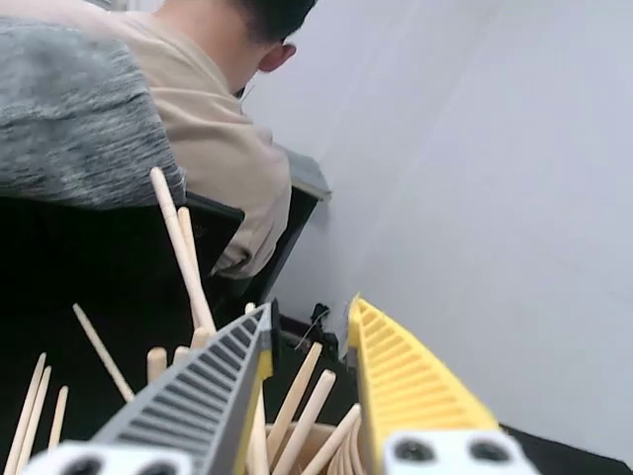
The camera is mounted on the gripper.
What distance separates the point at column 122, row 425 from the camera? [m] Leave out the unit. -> 0.082
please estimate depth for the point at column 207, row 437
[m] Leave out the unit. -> 0.082
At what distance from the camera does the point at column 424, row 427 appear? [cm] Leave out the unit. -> 8.5
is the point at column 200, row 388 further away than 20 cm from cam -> no
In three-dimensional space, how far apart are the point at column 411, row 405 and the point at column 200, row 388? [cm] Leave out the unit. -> 4.4
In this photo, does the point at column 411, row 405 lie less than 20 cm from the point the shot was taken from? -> yes
